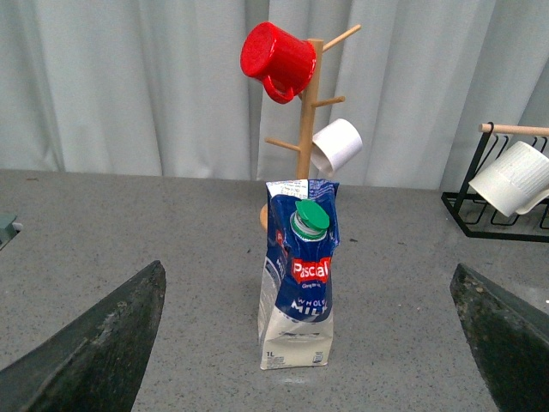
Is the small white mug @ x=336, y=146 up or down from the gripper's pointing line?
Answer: down
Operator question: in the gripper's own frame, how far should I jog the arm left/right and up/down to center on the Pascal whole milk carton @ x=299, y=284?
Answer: 11 mm to the right, 122 mm down
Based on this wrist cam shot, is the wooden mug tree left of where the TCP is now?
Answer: no
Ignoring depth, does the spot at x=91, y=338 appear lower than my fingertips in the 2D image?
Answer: yes
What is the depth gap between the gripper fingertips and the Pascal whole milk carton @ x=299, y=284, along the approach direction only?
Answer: approx. 131 mm
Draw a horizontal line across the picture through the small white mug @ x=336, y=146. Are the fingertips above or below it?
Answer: below
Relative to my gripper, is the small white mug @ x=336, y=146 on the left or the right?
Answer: right
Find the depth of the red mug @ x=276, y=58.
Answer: approx. 396 mm
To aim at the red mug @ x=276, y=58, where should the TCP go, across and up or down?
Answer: 7 mm to the left, 22 mm up
